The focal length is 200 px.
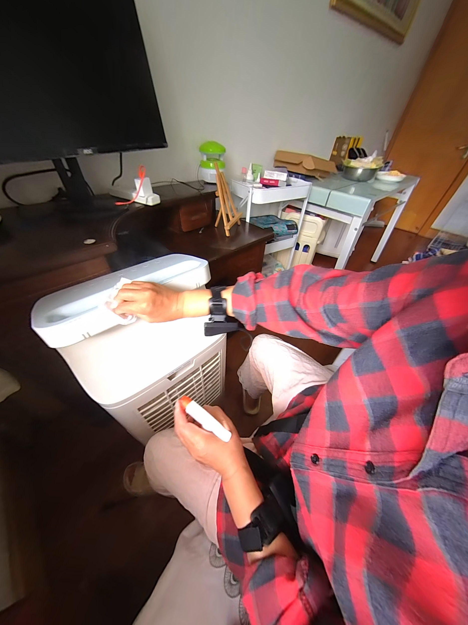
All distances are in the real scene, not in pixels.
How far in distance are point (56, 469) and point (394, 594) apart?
1.15m

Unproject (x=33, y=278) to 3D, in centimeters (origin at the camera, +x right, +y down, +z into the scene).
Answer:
(-45.7, -7.7, 45.1)

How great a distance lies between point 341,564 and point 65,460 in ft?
3.66

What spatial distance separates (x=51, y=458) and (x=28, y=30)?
4.485 feet

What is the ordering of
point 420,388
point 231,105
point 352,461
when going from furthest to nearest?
point 231,105, point 352,461, point 420,388

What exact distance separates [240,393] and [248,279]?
94.3cm

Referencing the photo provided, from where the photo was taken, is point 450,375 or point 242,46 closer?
point 450,375

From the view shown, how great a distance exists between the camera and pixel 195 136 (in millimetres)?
1005

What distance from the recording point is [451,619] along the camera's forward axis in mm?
112

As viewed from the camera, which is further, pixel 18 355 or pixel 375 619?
pixel 18 355

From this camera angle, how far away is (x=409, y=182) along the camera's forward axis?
1399mm

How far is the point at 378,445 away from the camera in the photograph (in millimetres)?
200

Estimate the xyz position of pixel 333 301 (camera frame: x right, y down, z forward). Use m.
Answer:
(0.139, -0.015, 0.277)

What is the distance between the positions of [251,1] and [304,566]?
0.82 metres

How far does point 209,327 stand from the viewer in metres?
0.40

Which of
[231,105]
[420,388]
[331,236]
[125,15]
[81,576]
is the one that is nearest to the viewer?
[420,388]

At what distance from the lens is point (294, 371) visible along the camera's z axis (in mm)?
543

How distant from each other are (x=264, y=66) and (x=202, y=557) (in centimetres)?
127.0

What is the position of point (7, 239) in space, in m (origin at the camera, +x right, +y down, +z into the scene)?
(-0.591, -0.190, 0.517)

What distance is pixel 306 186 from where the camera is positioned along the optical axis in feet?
3.79

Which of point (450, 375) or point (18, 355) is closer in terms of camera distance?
point (450, 375)

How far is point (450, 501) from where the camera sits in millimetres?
124

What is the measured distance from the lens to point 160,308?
0.36 meters
